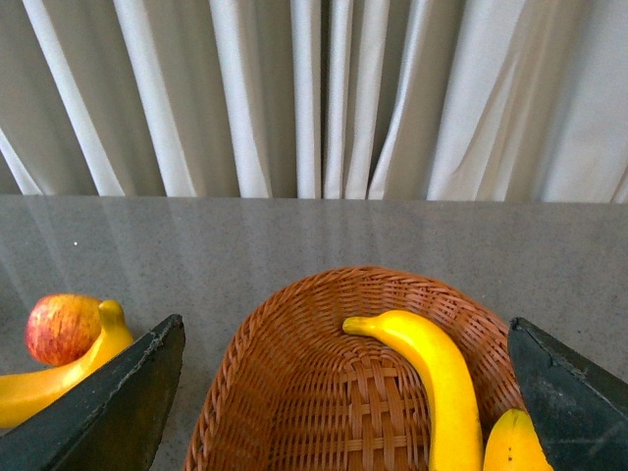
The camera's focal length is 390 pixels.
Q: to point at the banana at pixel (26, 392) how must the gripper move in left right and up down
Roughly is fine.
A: 241 millimeters left and 195 millimeters down
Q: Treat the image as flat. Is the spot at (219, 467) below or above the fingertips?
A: below
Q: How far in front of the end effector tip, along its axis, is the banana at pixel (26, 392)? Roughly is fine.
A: 132 millimeters
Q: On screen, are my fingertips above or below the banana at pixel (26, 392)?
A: above
